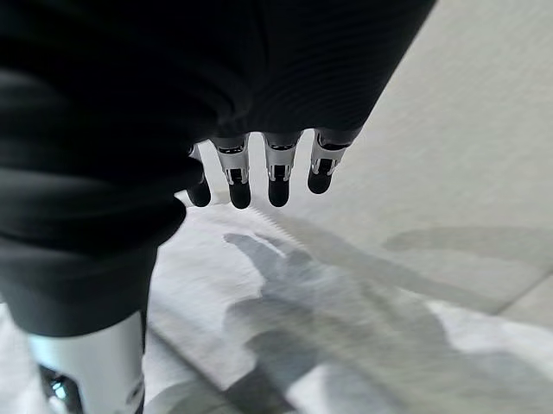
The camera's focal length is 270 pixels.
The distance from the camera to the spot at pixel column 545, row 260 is 11.2 inches.
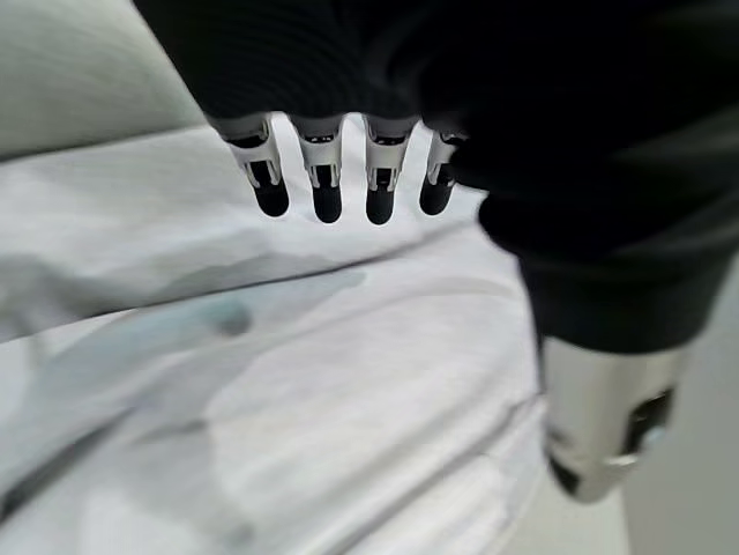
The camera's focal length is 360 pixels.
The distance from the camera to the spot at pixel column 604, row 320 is 2.7 inches.
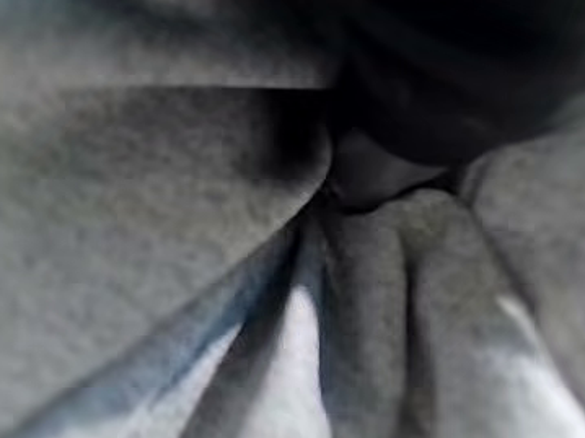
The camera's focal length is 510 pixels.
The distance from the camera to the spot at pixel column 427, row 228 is 3.5 inches.
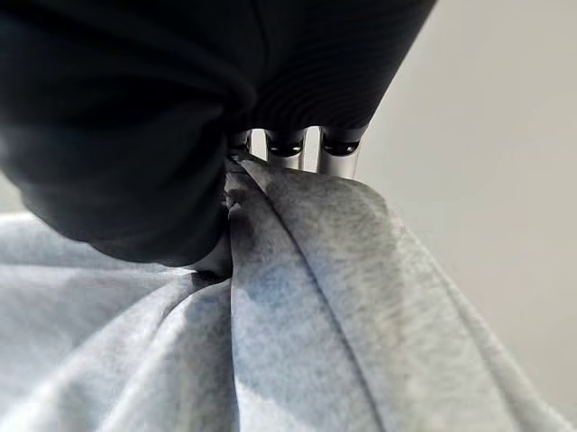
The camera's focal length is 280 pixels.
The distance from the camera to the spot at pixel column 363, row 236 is 3.3 inches.
